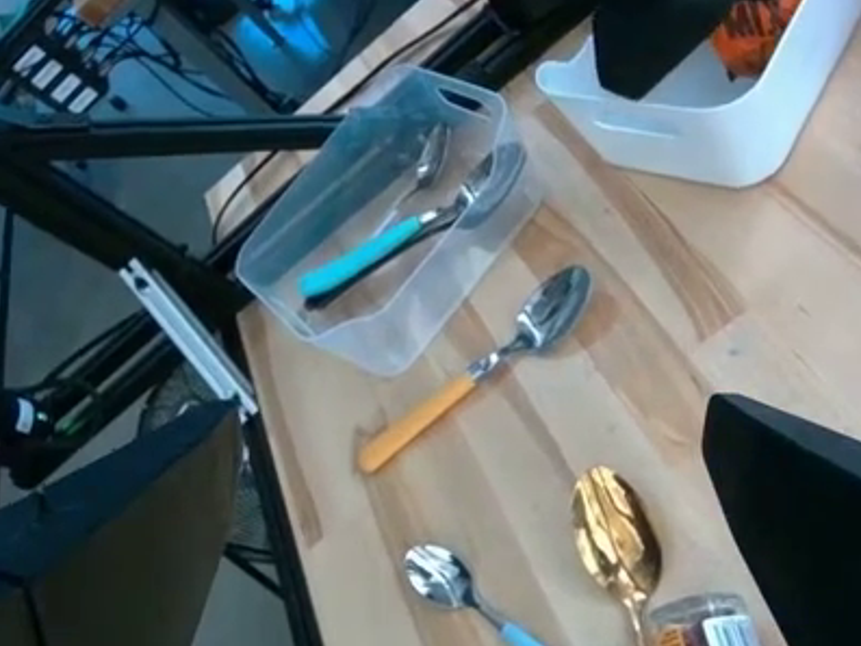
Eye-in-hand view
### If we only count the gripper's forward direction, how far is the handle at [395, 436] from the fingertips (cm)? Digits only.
30.6

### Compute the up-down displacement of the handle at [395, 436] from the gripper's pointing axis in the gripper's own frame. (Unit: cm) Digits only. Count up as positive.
-17.9

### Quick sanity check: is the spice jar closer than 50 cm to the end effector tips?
Yes.

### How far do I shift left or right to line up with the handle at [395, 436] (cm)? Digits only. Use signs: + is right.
-2.9

